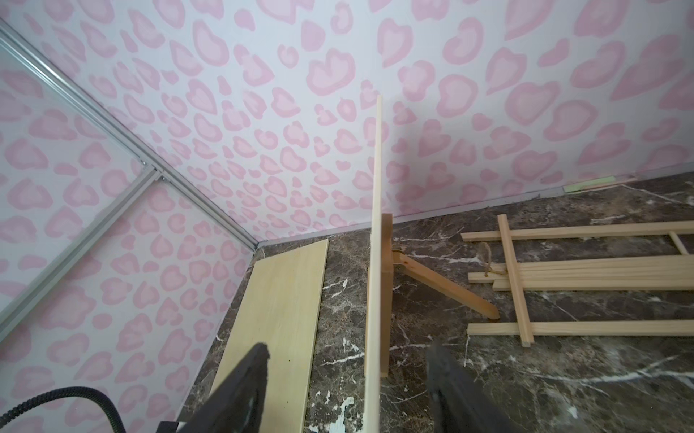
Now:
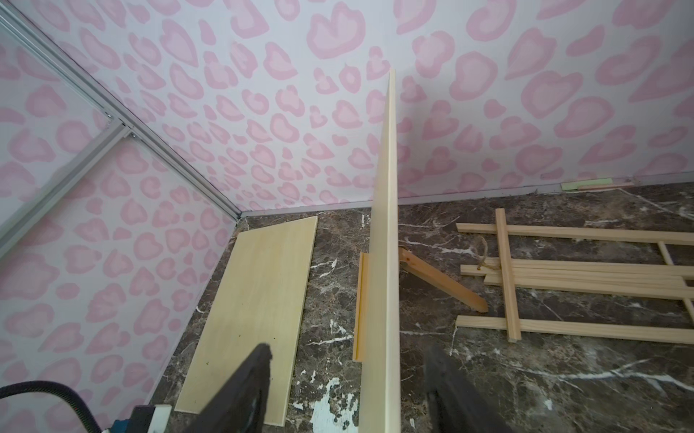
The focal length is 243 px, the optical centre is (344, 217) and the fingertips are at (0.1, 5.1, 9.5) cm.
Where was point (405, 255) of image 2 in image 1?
[403, 259]
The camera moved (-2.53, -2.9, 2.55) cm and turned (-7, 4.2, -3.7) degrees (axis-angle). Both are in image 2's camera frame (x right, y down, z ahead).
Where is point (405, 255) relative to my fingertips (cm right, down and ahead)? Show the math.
Same point in image 1: (403, 259)
Lens distortion: small
Corrected for the turn = (403, 259) rotated by (7, -4.2, 3.7) degrees = (382, 232)
Parallax in x = 382 - 405 = -23 px
Pixels from centre = 382 - 344 = 38 px
Depth = (focal length * move right - pixels from centre * move ahead) / parallax = (243 * (-2.53) - 38 * 2.55) / (-23) = (-614.79 - 96.9) / (-23) = -711.69 / (-23) = 30.9 cm
Right of the camera ≈ 7.8 cm
Down from the camera ≈ 4.5 cm
From the fingertips = (right, down, depth) - fingertips = (7.8, 4.5, 30.9) - (0.1, 5.1, 9.5) = (7.7, -0.6, 21.4) cm
If I closed now, would that point be between the fingertips? no
